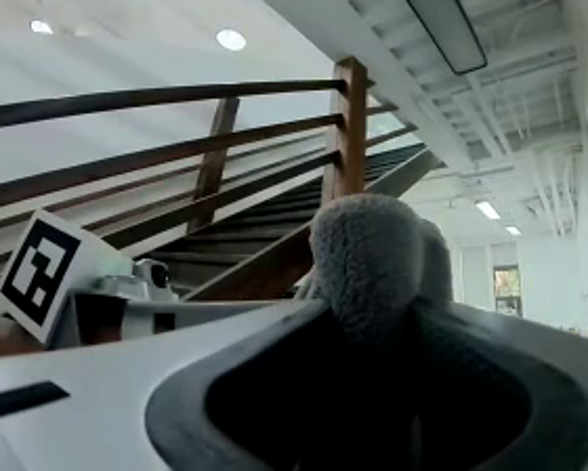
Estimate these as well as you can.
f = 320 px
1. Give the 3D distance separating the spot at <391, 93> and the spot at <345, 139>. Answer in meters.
0.77 m.
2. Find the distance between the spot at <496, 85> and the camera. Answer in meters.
1.64 m.
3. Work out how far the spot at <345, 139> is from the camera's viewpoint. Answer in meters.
1.56 m.
